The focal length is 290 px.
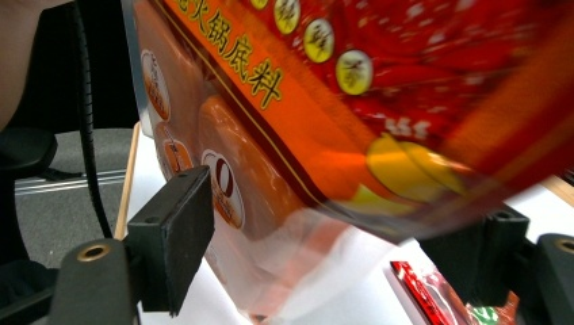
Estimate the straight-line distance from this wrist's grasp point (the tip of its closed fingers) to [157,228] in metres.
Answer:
0.060

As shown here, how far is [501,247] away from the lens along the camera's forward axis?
0.241 ft

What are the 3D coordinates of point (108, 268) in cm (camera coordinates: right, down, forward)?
(-3.6, 2.1, 5.9)

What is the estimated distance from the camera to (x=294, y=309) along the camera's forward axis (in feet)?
0.794

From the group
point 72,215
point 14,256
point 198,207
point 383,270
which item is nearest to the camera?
point 198,207

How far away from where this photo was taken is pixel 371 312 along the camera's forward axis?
0.244m

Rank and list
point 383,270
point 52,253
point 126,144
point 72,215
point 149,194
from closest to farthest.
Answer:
point 383,270
point 149,194
point 52,253
point 72,215
point 126,144

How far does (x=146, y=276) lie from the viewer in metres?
0.070

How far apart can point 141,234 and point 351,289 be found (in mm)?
231

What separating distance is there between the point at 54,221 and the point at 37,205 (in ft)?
0.436

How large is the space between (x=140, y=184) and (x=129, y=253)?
0.304 metres

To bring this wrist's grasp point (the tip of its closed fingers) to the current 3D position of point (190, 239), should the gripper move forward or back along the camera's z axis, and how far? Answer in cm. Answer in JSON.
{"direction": "back", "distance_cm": 2.9}

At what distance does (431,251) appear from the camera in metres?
0.094

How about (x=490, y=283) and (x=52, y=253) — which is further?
(x=52, y=253)

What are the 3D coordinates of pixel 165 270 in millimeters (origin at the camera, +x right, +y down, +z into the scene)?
(-29, 25, 69)

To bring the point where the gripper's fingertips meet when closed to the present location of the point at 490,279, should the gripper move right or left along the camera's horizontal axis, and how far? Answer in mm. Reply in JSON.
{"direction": "right", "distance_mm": 45}

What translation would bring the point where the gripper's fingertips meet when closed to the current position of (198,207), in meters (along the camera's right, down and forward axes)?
(-0.036, 0.005, -0.023)

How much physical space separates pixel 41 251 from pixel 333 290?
3.917 feet

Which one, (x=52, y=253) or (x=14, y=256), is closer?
(x=14, y=256)

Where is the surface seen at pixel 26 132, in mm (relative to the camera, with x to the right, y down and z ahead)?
(-331, -40, 372)

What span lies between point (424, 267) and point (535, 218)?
0.185 m

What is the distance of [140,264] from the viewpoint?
6.7 cm

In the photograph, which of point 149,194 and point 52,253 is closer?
point 149,194

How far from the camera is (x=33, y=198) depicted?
3.875ft

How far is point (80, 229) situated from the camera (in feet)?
3.574

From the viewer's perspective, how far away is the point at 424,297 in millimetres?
243

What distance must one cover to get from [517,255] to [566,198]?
0.434 metres
